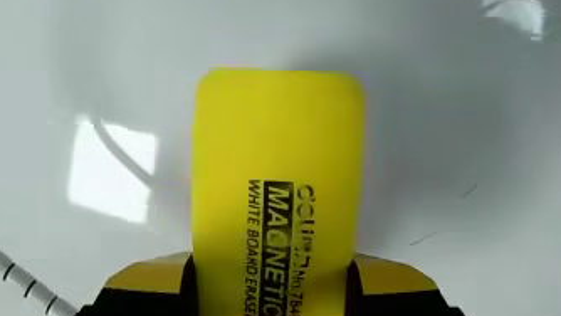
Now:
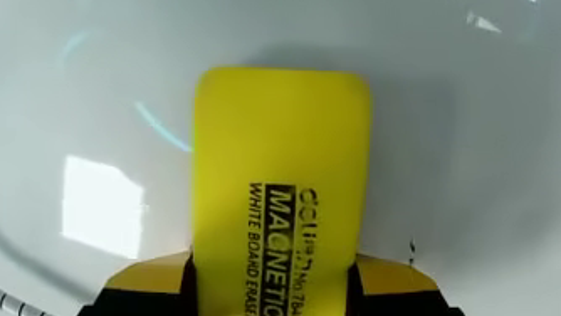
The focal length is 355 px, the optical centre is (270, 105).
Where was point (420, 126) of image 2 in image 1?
out of view
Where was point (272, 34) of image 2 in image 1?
out of view
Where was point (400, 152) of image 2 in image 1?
out of view
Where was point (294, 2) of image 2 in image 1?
out of view
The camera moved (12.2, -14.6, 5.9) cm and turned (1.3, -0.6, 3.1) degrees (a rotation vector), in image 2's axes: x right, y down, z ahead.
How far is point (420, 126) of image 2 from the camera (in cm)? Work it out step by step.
Same point in image 1: out of view, so can't triangulate
Estimated depth ≈ 12.2 cm
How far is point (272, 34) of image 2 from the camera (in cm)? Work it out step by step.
Same point in image 1: out of view, so can't triangulate
Estimated depth ≈ 12.4 cm
